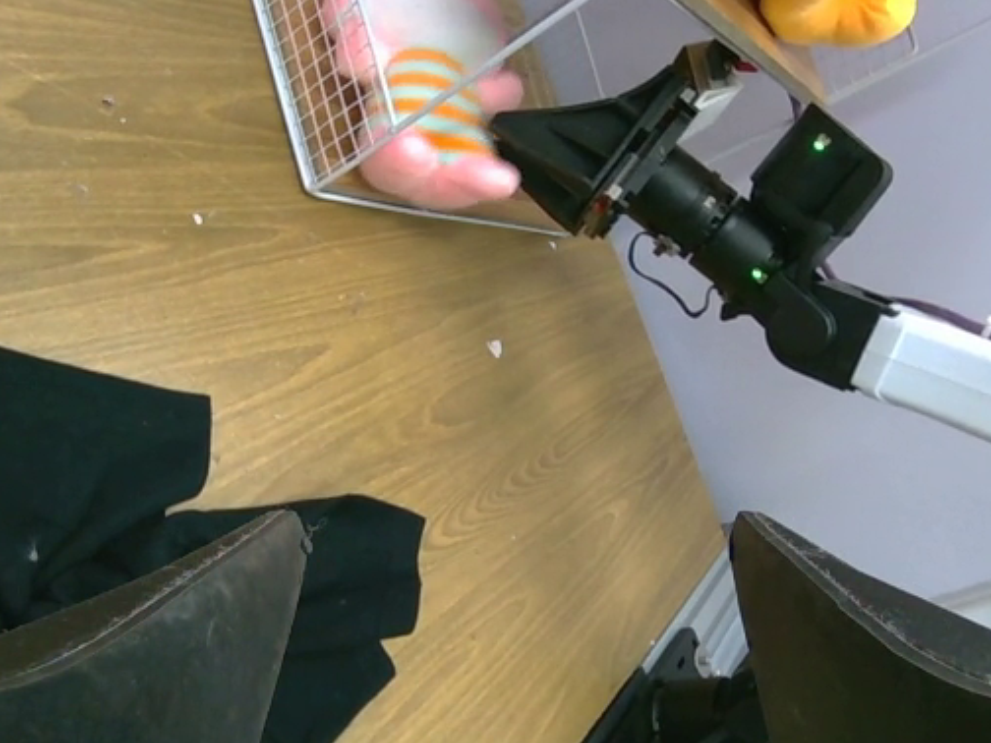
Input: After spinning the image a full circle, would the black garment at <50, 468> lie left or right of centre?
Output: left
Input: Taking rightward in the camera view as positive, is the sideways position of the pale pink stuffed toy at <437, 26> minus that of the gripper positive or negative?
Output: negative
